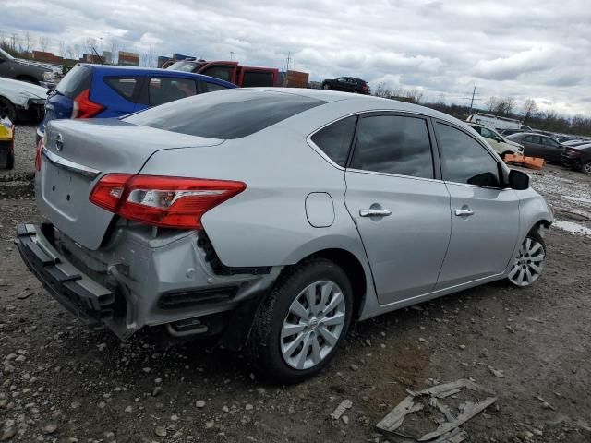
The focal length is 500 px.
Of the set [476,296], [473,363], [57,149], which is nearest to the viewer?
[57,149]

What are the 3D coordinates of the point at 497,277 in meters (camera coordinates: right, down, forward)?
(1.79, 0.49, 4.46)

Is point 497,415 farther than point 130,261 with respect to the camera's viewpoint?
Yes

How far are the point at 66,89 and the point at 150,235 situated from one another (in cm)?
536

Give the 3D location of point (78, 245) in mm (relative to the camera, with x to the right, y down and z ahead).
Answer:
(-1124, 127, 2609)

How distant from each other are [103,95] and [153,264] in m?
5.06

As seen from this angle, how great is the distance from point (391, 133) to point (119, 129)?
5.60ft

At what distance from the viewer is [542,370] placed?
11.5ft

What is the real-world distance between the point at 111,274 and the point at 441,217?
2195 millimetres

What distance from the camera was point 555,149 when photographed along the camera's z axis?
23766 millimetres

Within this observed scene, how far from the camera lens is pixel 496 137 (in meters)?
20.3

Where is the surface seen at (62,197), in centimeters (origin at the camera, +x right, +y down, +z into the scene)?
(-124, -13, 268)

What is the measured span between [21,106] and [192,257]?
1090 centimetres

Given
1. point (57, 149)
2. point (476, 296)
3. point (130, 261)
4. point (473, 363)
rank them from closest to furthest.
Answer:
point (130, 261)
point (57, 149)
point (473, 363)
point (476, 296)

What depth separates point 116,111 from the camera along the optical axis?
6.62 meters

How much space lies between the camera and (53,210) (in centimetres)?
277

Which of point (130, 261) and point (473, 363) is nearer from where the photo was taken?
point (130, 261)

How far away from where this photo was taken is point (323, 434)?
255 centimetres

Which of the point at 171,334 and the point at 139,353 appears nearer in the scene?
the point at 171,334

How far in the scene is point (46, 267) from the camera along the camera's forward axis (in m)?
2.63

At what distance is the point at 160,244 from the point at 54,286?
75cm

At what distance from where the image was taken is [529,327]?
4215mm

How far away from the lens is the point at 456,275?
12.6 feet
